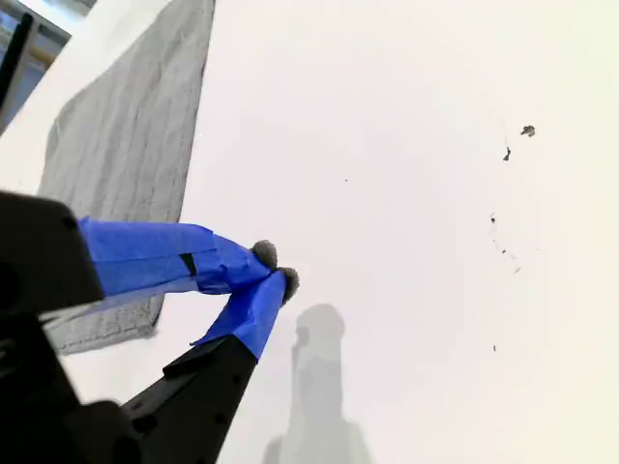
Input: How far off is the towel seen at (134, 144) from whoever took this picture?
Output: Approx. 34.7 centimeters.
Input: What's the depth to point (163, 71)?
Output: Approx. 35.8 centimeters.
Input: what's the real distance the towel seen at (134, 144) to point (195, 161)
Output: Approx. 10.6 centimeters.
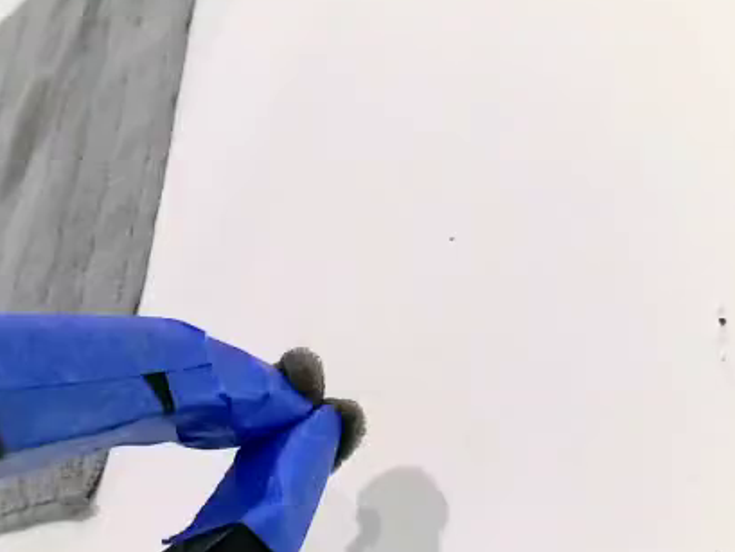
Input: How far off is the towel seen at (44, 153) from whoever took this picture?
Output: Approx. 37.0 centimeters.
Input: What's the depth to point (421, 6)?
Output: Approx. 22.0 centimeters.
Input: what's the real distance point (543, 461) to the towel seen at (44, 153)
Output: Approx. 30.0 centimeters.
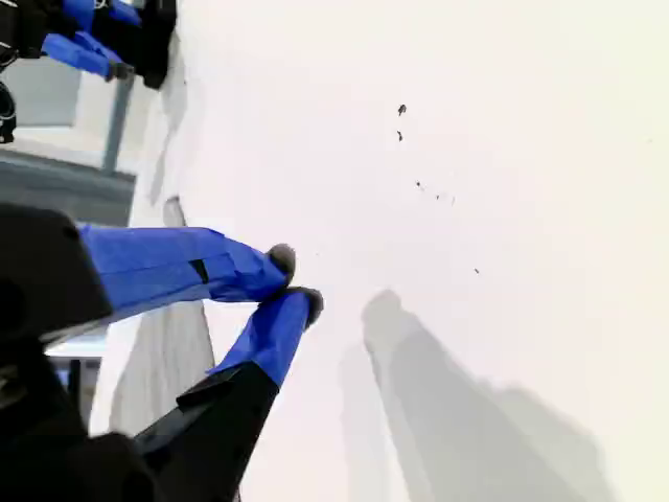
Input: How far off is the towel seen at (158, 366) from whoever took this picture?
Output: Approx. 40.5 centimeters.
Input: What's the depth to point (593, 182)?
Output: Approx. 9.9 centimeters.
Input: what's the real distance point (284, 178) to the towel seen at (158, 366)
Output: Approx. 25.2 centimeters.
